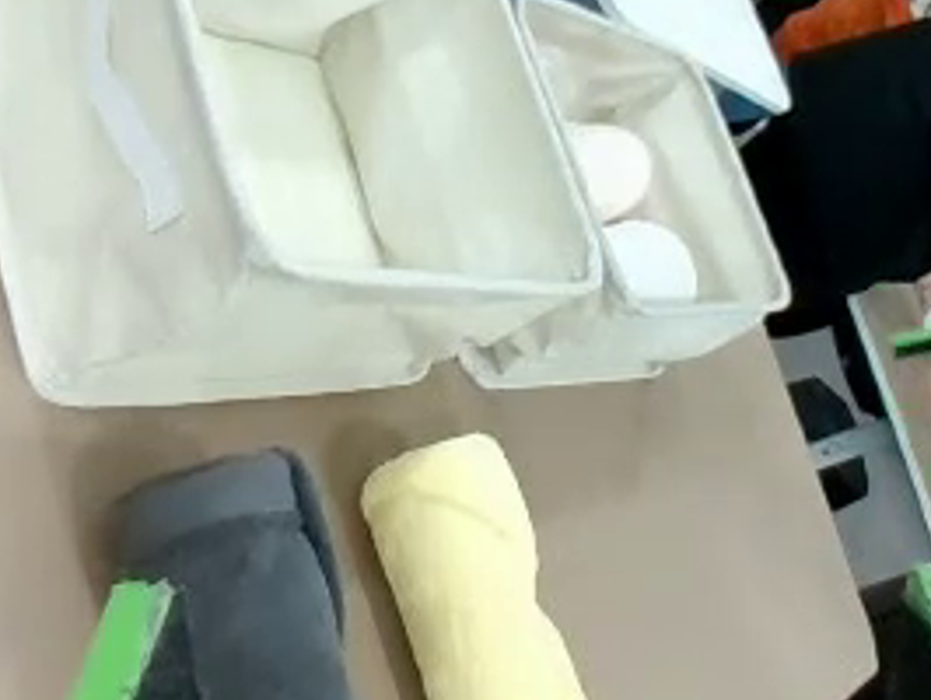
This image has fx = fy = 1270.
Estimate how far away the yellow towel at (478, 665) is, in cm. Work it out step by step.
Real size ≈ 7.0 cm
Endpoints: (424, 686), (559, 636)
Size in pixels = √((559 − 424)² + (686 − 636)²) = 144 px
Depth = focal length × real size / size in pixels = 1270 × 7.0 / 144 = 61.7 cm
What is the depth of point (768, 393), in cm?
118.0
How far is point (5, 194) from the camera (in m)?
0.499
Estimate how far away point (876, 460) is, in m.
2.214
